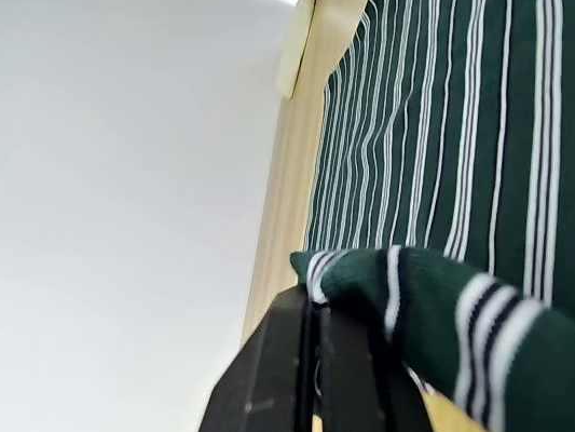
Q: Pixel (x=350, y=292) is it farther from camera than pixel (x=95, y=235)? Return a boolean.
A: False
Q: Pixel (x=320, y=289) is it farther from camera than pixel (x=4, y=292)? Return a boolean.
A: False
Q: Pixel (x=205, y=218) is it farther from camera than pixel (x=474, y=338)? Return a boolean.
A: True
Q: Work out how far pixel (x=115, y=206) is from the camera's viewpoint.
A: Approximately 63.0cm.
